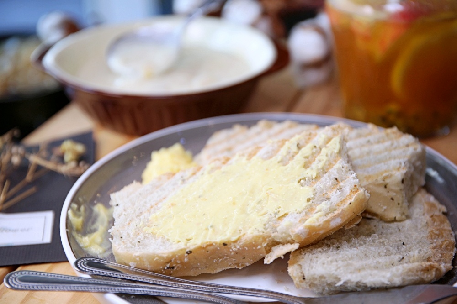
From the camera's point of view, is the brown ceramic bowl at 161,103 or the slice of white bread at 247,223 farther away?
The brown ceramic bowl
